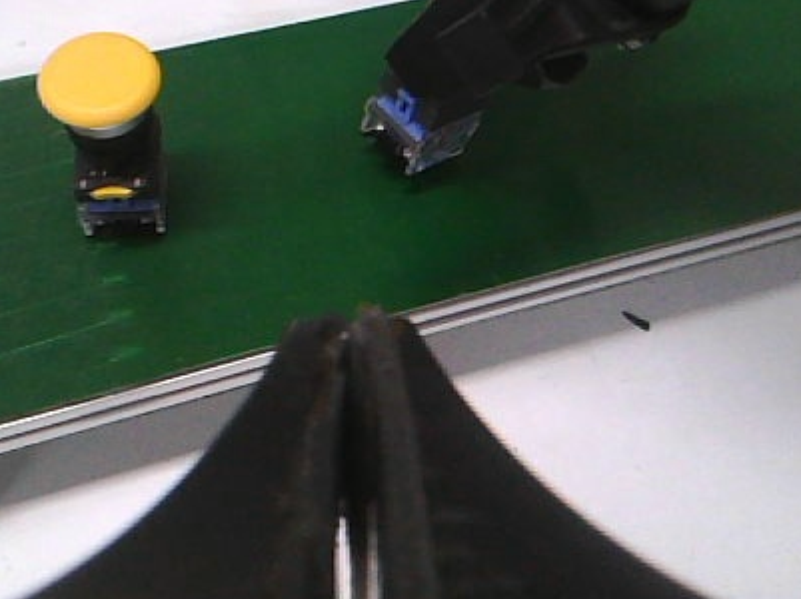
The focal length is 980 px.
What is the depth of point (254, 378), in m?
0.353
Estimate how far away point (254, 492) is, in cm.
7.6
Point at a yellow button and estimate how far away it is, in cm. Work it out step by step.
Pixel: (98, 78)
Opposite edges: (38, 80), (160, 80)
Apparent span = 160 - 38 = 122 px
Actual span: about 3.5 cm
Distance = focal length * actual span / apparent span = 980 * 3.5 / 122 = 28.1 cm
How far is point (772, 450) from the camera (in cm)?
40.1
